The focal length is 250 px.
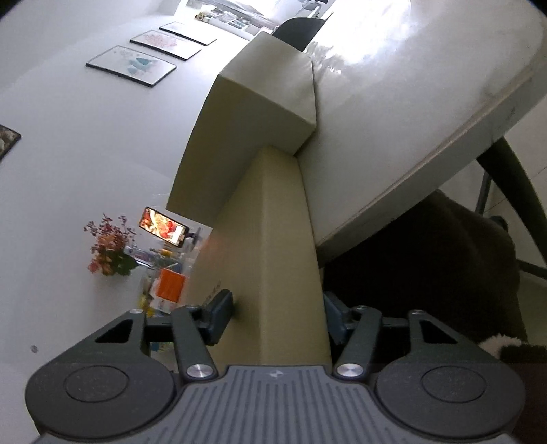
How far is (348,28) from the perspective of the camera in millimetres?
305

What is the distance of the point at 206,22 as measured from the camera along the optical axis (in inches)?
105.95

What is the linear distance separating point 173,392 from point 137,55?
2.54 metres

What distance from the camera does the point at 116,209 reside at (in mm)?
1021

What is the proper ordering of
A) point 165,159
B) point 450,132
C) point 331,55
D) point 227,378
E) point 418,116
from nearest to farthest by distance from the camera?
point 227,378
point 450,132
point 418,116
point 331,55
point 165,159

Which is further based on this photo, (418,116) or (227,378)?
(418,116)

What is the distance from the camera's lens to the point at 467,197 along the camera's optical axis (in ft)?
2.44

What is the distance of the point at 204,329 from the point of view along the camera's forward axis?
95mm

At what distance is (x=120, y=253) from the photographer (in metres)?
0.82

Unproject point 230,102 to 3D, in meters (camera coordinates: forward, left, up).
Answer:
(0.229, 0.045, 0.134)

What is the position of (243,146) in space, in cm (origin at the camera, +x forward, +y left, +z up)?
(27.9, 3.7, 10.1)

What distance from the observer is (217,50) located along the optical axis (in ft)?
7.71

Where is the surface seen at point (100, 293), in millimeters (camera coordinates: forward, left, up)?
(830, 698, -229)

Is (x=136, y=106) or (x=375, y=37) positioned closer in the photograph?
(x=375, y=37)

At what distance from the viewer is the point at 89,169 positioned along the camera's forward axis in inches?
39.84

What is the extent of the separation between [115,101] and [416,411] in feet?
6.21

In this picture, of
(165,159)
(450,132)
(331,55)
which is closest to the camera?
(450,132)

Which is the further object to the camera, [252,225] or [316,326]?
[252,225]

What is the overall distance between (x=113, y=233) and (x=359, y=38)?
3.289 ft

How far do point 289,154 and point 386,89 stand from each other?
13.7 cm

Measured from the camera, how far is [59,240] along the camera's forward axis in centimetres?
80.1

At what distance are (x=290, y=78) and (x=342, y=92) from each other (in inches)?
3.23
